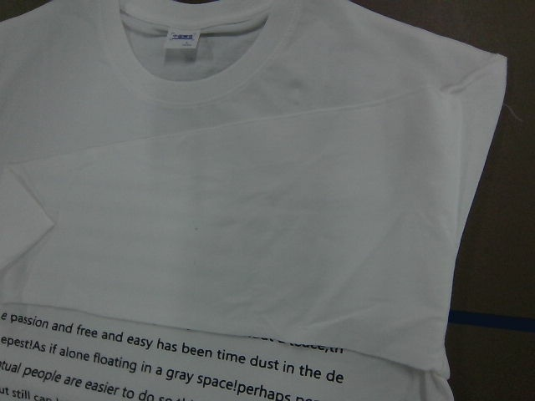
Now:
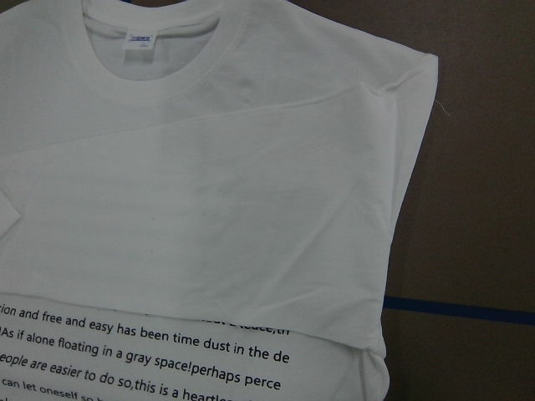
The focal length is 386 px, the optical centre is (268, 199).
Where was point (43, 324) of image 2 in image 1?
[77, 338]
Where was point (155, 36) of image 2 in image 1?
[199, 34]
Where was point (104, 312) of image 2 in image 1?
[144, 325]
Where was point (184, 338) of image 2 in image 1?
[229, 355]
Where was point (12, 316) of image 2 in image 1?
[44, 329]
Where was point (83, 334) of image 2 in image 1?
[120, 349]
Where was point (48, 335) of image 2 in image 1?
[82, 350]
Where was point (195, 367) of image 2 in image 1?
[241, 386]
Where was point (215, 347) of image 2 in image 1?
[262, 365]
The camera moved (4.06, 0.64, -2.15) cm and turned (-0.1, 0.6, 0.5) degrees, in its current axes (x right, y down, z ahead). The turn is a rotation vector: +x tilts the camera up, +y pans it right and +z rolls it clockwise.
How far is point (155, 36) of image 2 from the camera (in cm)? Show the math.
In image 1: (199, 34)
Lens distortion: small
Corrected for the turn = (199, 34) rotated by (0.1, -0.6, -0.5) degrees = (193, 34)
Shift in x = 193 − 155 = 38 px
Pixels from centre = 193 − 268 = -75 px
Depth = (focal length × move right − pixels from centre × move ahead) ÷ shift = (386 × 4.06 − (-75) × (-2.15)) ÷ 38 = (1567.16 − 161.25) ÷ 38 = 1405.91 ÷ 38 = 37.0 cm
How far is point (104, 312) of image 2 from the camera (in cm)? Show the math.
In image 1: (144, 325)
Lens distortion: small
Corrected for the turn = (144, 325) rotated by (0.1, -0.6, -0.5) degrees = (141, 326)
Shift in x = 141 − 104 = 37 px
Pixels from centre = 141 − 268 = -127 px
Depth = (focal length × move right − pixels from centre × move ahead) ÷ shift = (386 × 4.06 − (-127) × (-2.15)) ÷ 37 = (1567.16 − 273.05) ÷ 37 = 1294.11 ÷ 37 = 35.0 cm
